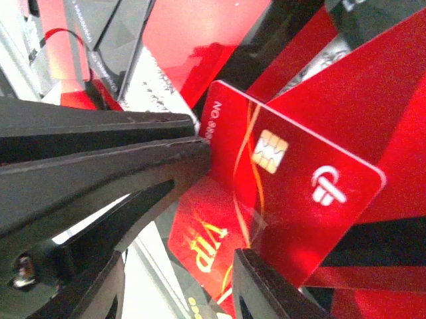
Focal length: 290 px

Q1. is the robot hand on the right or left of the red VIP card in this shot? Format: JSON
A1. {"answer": "left"}

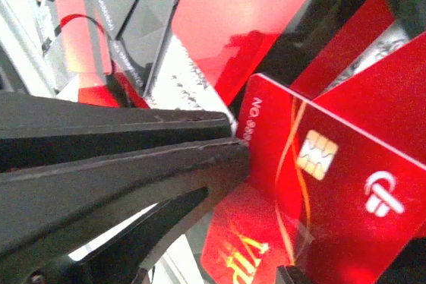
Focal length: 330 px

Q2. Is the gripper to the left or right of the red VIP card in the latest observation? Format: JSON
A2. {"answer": "left"}

